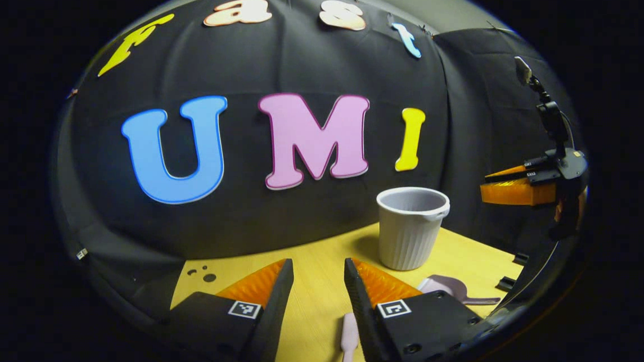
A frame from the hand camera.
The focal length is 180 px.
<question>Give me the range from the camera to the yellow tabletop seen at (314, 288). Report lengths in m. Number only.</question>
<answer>0.436</answer>
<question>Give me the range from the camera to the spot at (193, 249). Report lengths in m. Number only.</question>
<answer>0.424</answer>
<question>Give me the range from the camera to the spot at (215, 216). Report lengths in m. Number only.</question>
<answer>0.417</answer>
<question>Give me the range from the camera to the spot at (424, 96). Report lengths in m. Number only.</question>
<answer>0.553</answer>
